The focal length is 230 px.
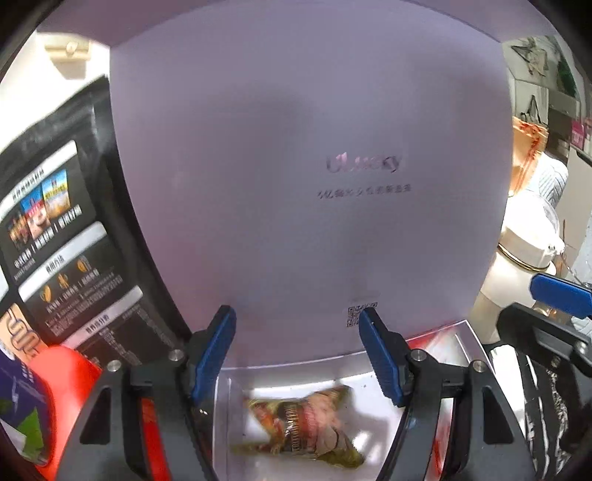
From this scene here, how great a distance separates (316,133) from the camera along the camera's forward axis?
7.9 cm

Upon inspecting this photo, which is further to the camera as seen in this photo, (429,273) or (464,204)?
(429,273)

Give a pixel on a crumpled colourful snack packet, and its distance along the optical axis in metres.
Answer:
(307, 426), 0.121 metres

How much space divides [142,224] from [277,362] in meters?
0.13

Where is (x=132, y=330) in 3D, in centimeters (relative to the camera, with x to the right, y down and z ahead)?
(-11.3, 5.6, 12.2)

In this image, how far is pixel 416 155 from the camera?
0.276ft

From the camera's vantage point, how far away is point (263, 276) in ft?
0.37

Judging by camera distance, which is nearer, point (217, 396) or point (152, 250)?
point (152, 250)

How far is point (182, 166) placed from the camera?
0.268 feet

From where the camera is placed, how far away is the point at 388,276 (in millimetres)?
117

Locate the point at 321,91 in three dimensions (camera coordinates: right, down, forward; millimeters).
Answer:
(10, -60, 70)

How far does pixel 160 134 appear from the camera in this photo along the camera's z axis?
2.88 inches

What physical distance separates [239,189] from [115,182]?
8.0 cm

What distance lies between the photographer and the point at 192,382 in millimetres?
61

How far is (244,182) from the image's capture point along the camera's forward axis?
0.288 feet

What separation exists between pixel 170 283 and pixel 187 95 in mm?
95

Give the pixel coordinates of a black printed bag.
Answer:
(63,252)

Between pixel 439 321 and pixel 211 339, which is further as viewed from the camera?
pixel 439 321

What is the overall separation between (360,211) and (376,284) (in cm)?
4.6
